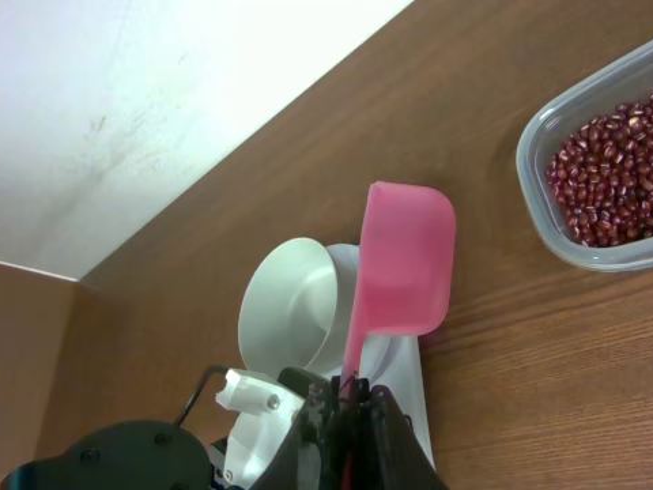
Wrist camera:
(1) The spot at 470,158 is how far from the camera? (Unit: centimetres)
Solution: 38.7 centimetres or so.
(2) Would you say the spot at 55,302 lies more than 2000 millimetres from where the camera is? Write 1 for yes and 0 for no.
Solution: 0
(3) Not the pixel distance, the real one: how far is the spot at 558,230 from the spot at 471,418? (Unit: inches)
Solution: approx 6.0 inches
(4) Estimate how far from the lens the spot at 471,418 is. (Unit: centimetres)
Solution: 30.8 centimetres from the camera.
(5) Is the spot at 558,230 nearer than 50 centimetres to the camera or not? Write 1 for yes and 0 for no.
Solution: 1
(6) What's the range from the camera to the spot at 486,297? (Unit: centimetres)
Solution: It's about 33.0 centimetres away.
